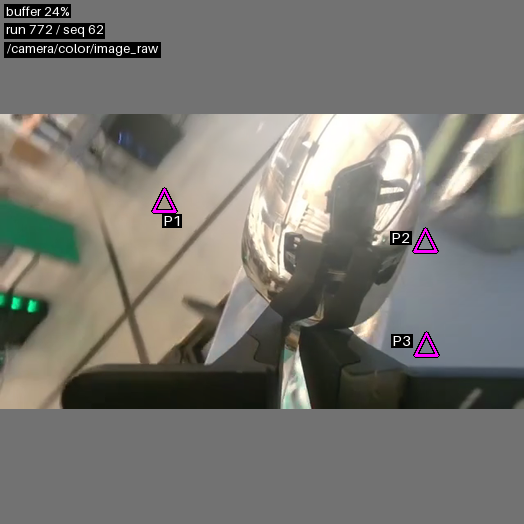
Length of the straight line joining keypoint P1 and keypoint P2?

81.8 inches

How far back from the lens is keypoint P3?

9.1 inches

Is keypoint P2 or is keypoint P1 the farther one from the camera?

keypoint P1

